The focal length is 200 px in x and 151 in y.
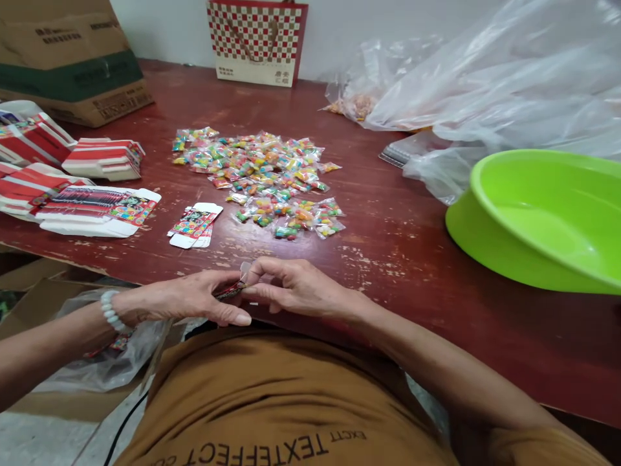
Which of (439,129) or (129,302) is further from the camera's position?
(439,129)

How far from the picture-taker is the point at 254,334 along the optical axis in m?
0.292

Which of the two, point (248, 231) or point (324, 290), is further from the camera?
point (248, 231)

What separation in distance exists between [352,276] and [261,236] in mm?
187

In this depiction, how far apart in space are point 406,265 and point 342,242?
123mm

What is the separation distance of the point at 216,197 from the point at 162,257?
7.72 inches

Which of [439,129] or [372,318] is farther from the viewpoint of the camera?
[439,129]

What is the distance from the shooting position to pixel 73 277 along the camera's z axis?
0.701m

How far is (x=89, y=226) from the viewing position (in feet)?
0.937

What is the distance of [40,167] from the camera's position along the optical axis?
0.980ft

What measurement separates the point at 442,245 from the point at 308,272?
1.132 feet

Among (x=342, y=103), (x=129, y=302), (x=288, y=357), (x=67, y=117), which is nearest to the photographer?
(x=129, y=302)

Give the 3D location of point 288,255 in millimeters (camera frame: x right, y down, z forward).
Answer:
(-44, 55, 374)

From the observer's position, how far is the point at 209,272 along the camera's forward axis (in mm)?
224

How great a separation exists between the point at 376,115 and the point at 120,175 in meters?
0.648

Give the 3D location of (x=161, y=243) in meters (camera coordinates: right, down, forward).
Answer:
(-0.273, 0.026, 0.328)

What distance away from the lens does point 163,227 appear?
34.9 centimetres

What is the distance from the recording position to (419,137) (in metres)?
0.646

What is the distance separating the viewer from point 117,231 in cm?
31.0

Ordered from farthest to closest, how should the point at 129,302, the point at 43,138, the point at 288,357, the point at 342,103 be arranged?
the point at 342,103 → the point at 43,138 → the point at 288,357 → the point at 129,302

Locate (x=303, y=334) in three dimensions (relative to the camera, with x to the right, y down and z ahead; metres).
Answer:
(-0.014, 0.194, 0.302)

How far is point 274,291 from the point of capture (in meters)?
0.228

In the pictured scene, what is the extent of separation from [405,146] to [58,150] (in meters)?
0.824
